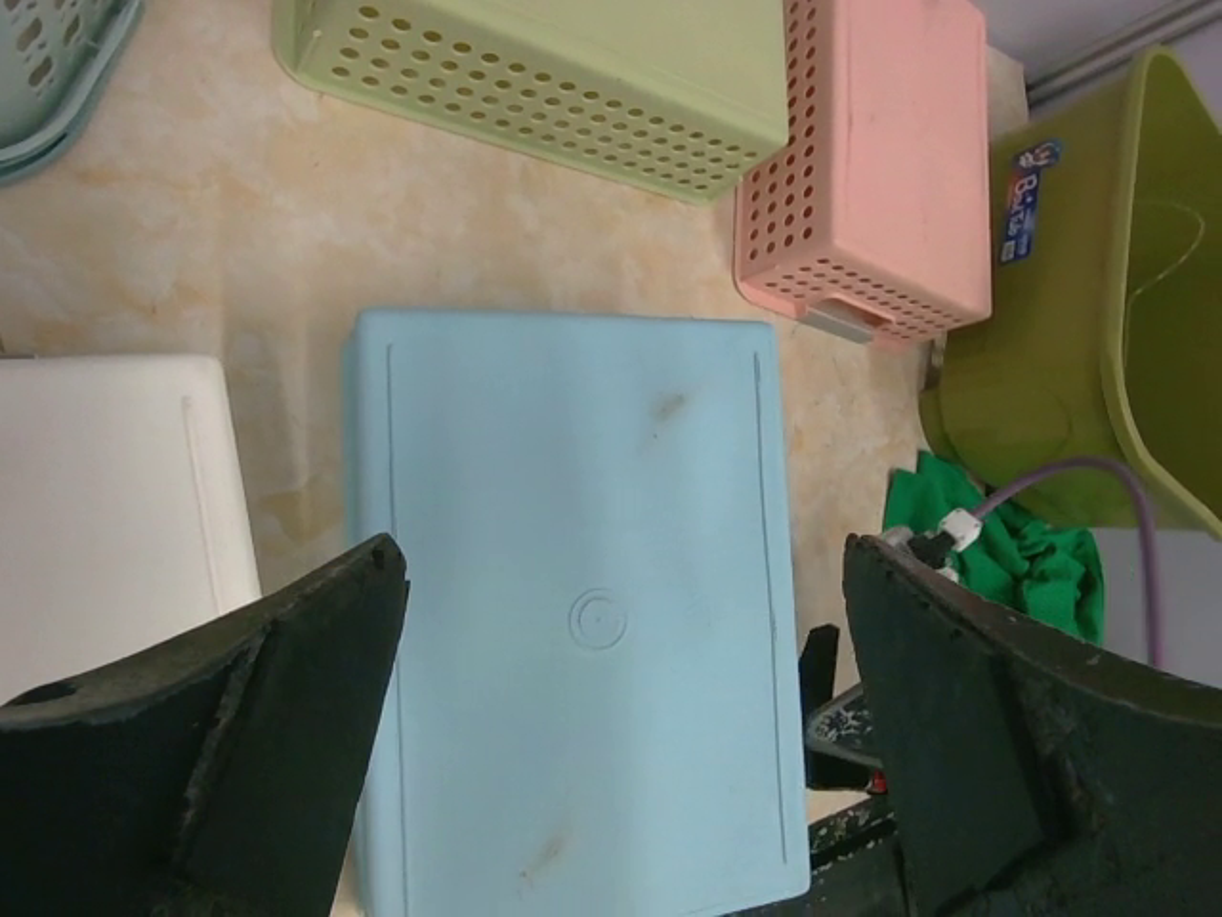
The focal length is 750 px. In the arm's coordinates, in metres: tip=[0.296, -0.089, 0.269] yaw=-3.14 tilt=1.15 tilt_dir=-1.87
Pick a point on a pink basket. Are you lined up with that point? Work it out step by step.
Pink basket: pixel (863, 220)
Where the gripper would land if it went straight down: (338, 581)
Offset right in the picture ≈ 0.298 m
Offset up in the picture ≈ 0.238 m
Picture right, in the arm's axes = (cos(yaw), sin(yaw)) = (cos(-3.14), sin(-3.14)) = (-1.000, -0.002)
Picture up, in the arm's axes = (-sin(yaw), cos(yaw)) = (0.002, -1.000)
Move = offset right × picture right + offset up × picture up = 0.298 × (-1.000, -0.002) + 0.238 × (0.002, -1.000) = (-0.298, -0.239) m
Target = tip + move = (0.296, -0.089) + (-0.298, -0.239) = (-0.002, -0.328) m
Length of the move = √((-0.298)² + (-0.239)²) = 0.382 m
Lined up (within 0.02 m)? 0.382 ≥ 0.02, so no
